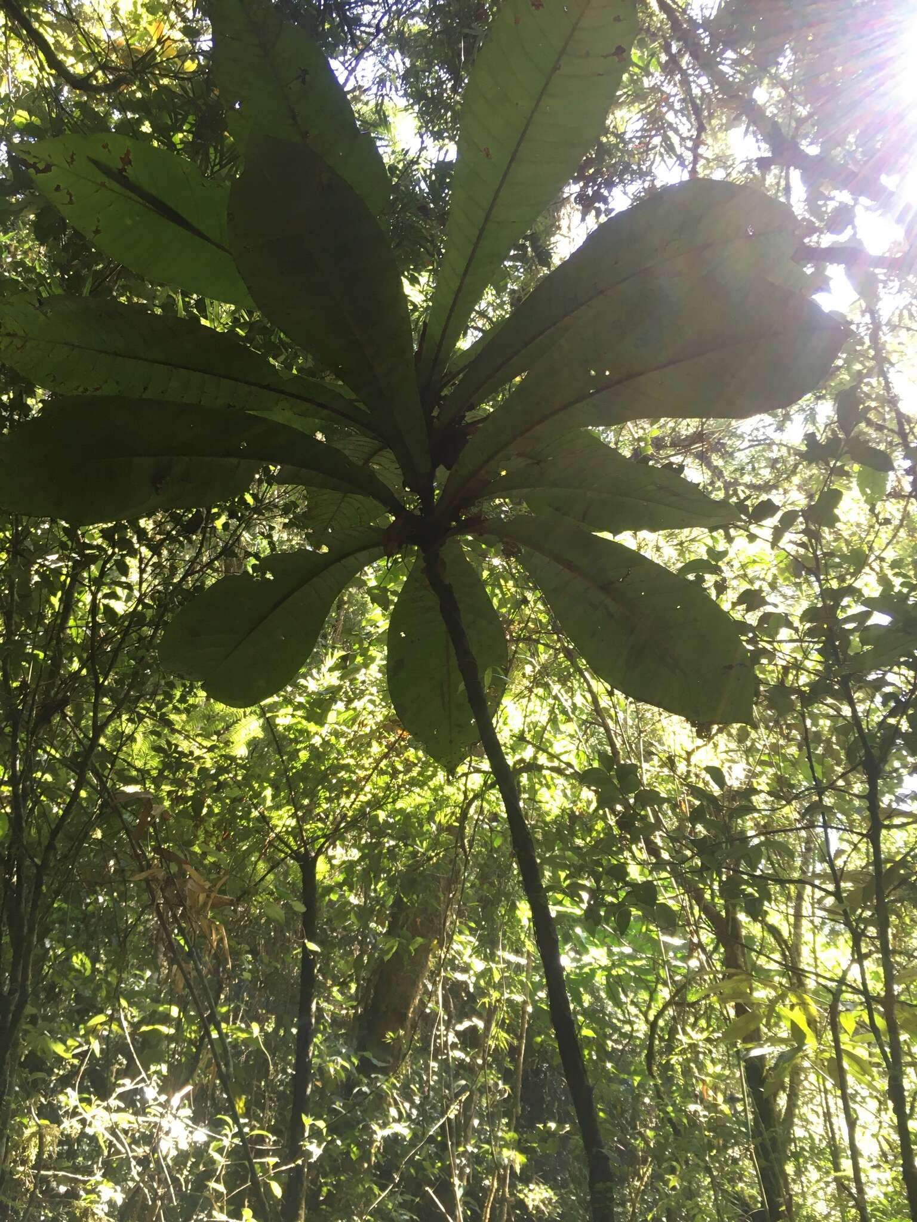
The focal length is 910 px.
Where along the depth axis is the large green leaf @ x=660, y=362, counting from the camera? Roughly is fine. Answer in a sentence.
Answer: From the lens, the large green leaf @ x=660, y=362 is about 95 centimetres away.
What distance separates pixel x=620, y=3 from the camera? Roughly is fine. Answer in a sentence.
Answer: In camera coordinates, pixel x=620, y=3 has a depth of 93 centimetres.
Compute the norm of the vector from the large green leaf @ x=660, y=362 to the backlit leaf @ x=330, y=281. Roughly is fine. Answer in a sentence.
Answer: Measured point to point, the large green leaf @ x=660, y=362 and the backlit leaf @ x=330, y=281 are 35 centimetres apart.
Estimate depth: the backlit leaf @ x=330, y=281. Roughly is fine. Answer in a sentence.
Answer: Seen from the camera, the backlit leaf @ x=330, y=281 lies at a depth of 90 centimetres.
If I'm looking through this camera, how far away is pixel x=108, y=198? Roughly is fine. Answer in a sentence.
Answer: The camera sees pixel x=108, y=198 at a depth of 108 centimetres.
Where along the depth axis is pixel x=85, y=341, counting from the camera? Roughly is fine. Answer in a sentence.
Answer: Along the camera's viewing axis, pixel x=85, y=341 is 101 centimetres out.
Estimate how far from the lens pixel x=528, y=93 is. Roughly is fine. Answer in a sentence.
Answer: Pixel x=528, y=93 lies at roughly 97 centimetres from the camera.
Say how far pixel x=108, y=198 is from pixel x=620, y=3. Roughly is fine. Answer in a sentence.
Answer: A straight line from pixel x=108, y=198 to pixel x=620, y=3 would be 62 centimetres long.
